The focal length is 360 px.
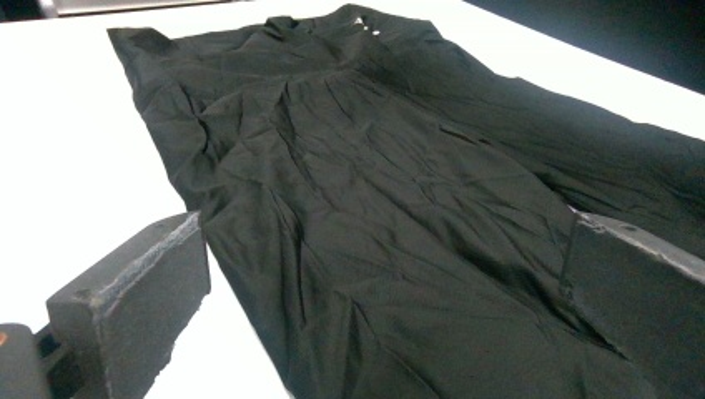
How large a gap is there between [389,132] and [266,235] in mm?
134

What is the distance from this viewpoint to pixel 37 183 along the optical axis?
189mm

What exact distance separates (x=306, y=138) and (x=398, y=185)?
0.071m

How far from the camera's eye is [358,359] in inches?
5.86

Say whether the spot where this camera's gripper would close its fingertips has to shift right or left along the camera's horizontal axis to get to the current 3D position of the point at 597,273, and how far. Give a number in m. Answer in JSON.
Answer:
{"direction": "right", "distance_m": 0.041}

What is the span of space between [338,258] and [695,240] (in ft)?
0.775

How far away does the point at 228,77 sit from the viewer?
0.286m

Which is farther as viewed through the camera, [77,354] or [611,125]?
[611,125]

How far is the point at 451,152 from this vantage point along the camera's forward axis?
262 millimetres

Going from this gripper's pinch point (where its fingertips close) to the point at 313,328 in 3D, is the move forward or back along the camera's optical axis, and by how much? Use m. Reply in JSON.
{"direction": "forward", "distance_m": 0.041}

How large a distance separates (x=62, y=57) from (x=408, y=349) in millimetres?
332

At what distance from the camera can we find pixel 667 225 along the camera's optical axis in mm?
242

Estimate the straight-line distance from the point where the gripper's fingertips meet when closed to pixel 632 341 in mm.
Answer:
66

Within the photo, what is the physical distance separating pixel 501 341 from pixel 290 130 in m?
0.181

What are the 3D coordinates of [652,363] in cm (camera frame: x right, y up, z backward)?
(5.4, -3.0, -6.5)

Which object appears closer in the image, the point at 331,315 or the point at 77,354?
the point at 77,354

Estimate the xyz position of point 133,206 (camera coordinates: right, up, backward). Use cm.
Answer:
(-11.5, -0.4, -18.9)

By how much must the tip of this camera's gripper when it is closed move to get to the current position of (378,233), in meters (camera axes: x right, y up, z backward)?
(0.005, -0.011, -0.087)

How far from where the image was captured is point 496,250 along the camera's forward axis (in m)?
0.203

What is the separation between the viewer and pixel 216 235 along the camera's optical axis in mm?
177

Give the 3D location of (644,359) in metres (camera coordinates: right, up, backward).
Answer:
(0.054, -0.030, -0.066)

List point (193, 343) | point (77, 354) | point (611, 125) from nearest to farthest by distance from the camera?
point (77, 354)
point (193, 343)
point (611, 125)

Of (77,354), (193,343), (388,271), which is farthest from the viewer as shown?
(388,271)

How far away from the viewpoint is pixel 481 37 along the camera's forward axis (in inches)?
19.20

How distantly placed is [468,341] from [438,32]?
0.358 meters

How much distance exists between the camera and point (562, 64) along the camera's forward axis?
0.462 m

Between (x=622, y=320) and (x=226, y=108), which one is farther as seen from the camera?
(x=226, y=108)
